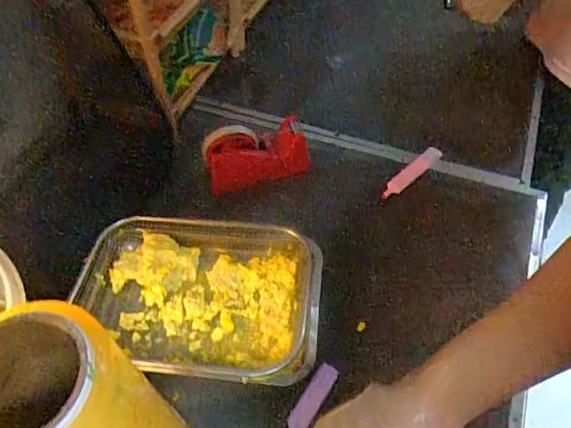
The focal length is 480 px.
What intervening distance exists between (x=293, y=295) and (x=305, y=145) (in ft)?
0.828

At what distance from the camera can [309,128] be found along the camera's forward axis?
0.822 meters

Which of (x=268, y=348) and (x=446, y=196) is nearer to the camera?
(x=268, y=348)

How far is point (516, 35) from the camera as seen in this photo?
0.808 m

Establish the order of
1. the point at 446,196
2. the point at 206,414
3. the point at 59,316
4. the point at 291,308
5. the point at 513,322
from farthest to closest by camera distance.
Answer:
the point at 446,196, the point at 291,308, the point at 206,414, the point at 513,322, the point at 59,316

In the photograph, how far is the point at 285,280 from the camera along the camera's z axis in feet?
2.127

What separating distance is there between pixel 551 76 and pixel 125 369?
2.782 feet

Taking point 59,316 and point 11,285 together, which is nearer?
point 59,316

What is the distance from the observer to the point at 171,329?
625 mm

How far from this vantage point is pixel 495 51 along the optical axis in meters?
0.847

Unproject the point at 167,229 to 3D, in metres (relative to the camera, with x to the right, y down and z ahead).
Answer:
(-0.165, 0.022, 0.674)

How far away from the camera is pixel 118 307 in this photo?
64.0 cm

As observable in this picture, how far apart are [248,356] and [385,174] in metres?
0.360

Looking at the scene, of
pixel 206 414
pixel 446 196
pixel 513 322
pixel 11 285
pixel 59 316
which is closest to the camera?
pixel 59 316

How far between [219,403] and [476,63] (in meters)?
0.732

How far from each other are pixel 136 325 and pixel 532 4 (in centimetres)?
76.1

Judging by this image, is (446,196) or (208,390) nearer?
(208,390)

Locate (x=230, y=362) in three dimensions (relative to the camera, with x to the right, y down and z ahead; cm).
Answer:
(-6.7, 18.1, 58.5)

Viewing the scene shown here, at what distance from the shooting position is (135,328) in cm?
62.4

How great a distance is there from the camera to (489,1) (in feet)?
2.453

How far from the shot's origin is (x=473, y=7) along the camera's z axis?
764mm

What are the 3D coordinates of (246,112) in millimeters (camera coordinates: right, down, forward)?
(-71, -182, 863)

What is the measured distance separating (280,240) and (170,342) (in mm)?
196
